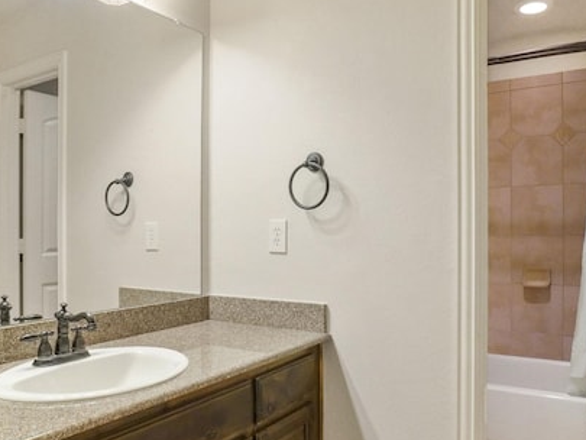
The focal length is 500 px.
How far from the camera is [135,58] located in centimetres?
192

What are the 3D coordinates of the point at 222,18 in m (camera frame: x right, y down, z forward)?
(-0.29, -0.83, 2.14)

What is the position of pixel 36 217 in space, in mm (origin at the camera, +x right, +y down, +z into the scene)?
(-797, -4, 1601)

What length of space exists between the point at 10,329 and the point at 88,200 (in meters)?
0.51

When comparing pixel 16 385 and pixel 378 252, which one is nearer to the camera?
pixel 16 385

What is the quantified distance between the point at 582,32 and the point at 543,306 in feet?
5.51

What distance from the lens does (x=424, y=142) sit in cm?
165

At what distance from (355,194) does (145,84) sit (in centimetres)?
92

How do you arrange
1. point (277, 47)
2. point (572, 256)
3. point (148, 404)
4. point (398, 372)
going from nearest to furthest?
point (148, 404), point (398, 372), point (277, 47), point (572, 256)

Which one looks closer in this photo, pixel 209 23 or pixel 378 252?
pixel 378 252

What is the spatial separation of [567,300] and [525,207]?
65 cm

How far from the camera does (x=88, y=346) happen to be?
5.40ft

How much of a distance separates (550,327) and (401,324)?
1987 millimetres

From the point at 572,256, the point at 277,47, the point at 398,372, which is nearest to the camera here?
the point at 398,372

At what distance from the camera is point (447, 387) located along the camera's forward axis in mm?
1574

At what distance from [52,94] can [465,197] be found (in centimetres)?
135

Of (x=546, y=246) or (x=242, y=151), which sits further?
(x=546, y=246)

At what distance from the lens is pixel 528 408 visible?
2.41 meters

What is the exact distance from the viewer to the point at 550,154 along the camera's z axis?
317 cm

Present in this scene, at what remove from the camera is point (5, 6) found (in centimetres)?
151

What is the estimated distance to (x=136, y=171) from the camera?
6.31 feet

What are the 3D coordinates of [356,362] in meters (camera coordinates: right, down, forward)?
(0.23, 0.51, 1.75)

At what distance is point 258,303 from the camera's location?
196cm
